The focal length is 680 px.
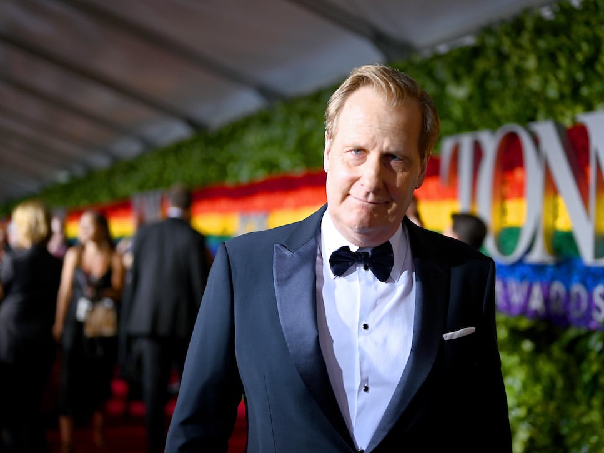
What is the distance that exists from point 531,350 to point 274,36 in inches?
146

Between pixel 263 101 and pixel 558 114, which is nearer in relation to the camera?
pixel 558 114

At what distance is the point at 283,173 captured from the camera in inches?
274

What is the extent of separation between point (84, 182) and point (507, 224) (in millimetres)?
13453

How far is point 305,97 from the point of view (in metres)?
6.62

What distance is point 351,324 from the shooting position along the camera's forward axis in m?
1.46

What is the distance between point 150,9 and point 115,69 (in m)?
2.19

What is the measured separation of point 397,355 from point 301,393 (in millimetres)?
218

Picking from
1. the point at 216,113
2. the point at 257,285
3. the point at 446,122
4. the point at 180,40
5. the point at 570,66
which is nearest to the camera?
the point at 257,285

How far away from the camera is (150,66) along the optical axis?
7767 mm

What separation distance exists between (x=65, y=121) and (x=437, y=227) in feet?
30.9

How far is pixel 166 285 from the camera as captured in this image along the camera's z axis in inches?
183

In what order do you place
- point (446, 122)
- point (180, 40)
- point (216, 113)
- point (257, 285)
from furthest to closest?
point (216, 113)
point (180, 40)
point (446, 122)
point (257, 285)

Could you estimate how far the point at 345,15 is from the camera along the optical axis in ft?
17.5

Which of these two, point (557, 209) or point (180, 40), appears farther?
point (180, 40)

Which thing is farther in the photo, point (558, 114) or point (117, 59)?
point (117, 59)

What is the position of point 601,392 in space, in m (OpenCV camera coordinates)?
(1.51, 0.84, 3.41)

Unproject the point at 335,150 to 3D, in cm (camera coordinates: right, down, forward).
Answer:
(7, -16, 143)

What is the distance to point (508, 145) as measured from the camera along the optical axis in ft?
13.6

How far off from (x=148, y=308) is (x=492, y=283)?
341cm

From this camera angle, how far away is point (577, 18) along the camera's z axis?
3.61 meters

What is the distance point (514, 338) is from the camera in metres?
3.95

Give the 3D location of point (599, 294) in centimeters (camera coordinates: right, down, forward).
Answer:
(150, 34, 341)
